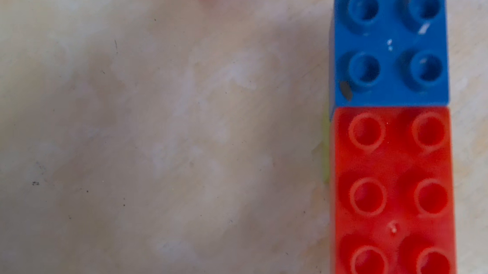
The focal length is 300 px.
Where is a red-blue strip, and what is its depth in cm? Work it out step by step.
Location: (394, 198)
Edge pixels: (331, 181), (452, 177)
Apparent size = sqrt((452 - 331)^2 + (181 - 177)^2) = 121 px
Physical size ≈ 3.1 cm
Distance from the camera = focal length * physical size / apparent size = 300 * 3.1 / 121 = 7.7 cm
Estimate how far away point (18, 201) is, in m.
0.147
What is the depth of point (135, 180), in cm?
14.5
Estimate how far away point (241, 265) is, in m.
0.139
